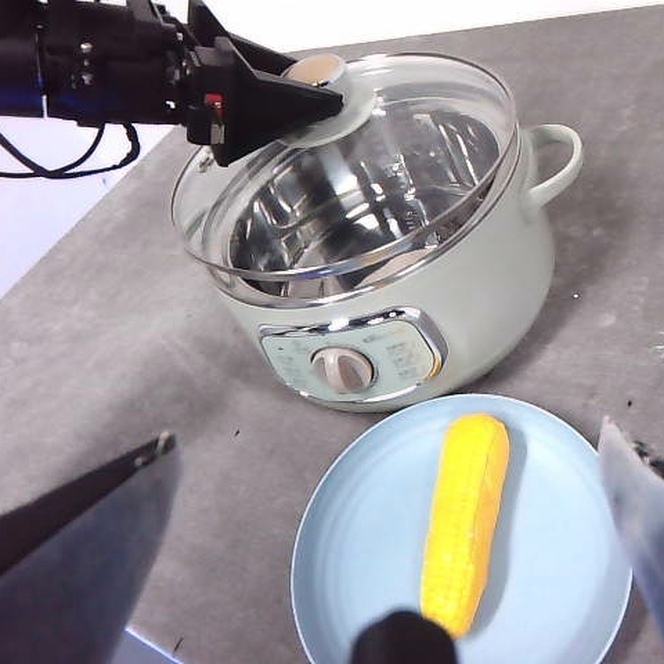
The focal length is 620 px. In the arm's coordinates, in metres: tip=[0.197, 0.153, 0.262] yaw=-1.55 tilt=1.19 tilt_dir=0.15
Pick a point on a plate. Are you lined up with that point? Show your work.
Plate: pixel (357, 555)
Going straight down, the gripper lands: below the picture
Error right in the picture ≈ -0.101 m
Error up in the picture ≈ 0.106 m
Picture right, in the arm's axes = (cos(yaw), sin(yaw)) = (cos(-1.55), sin(-1.55)) = (0.021, -1.000)
Picture up, in the arm's axes = (-sin(yaw), cos(yaw)) = (1.000, 0.021)
Move = error right × picture right + error up × picture up = -0.101 × (0.021, -1.000) + 0.106 × (1.000, 0.021) = (0.104, 0.103) m
Goal = tip + move = (0.197, 0.153) + (0.104, 0.103) = (0.301, 0.256) m
Length of the move = √(0.104² + 0.103²) = 0.146 m
Lined up (within 0.02 m)? 0.146 ≥ 0.02, so no
